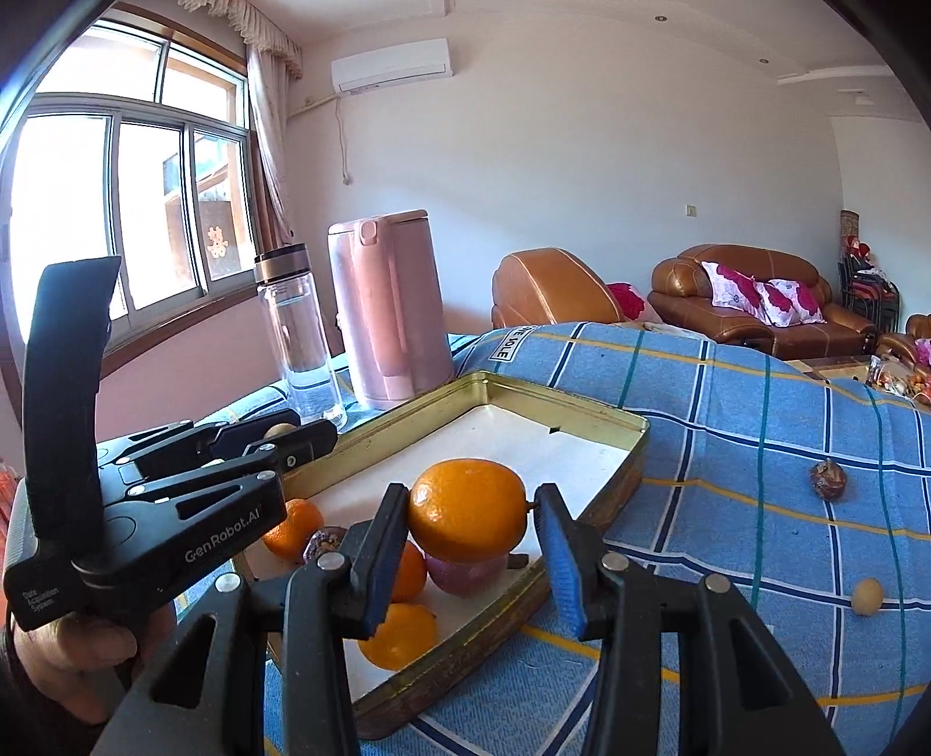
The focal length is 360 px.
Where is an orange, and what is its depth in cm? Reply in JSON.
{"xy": [466, 510], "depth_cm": 10.1}
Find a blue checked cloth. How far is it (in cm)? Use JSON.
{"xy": [725, 499], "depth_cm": 21.8}
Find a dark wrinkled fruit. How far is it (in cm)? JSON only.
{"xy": [324, 539], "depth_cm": 19.9}
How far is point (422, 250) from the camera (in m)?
0.372
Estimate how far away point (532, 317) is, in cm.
137.1
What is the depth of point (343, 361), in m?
0.546
